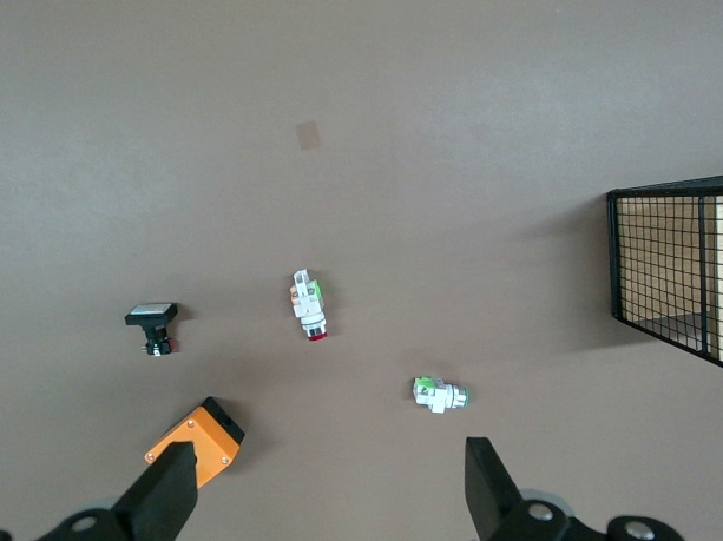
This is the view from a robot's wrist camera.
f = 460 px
**Question:** What's the range from the camera to the surface at (547, 409)?
**Answer:** Roughly 57.9 cm from the viewpoint.

**Question:** Camera-to-surface at (34, 494) range?
**Answer:** Roughly 59.7 cm from the viewpoint.

**Question:** the depth at the surface at (411, 348)?
**Answer:** About 56.6 cm from the camera.

**Question:** how far the surface at (344, 294) from the surface at (582, 424)
**Answer:** My estimate is 35.0 cm.

**Question:** I want to know how far the surface at (582, 424) is from the camera.
**Answer:** The camera is 58.2 cm from the surface at (582, 424).

**Question:** In this picture, how far from the camera is the surface at (12, 448)?
**Answer:** Looks like 58.7 cm.

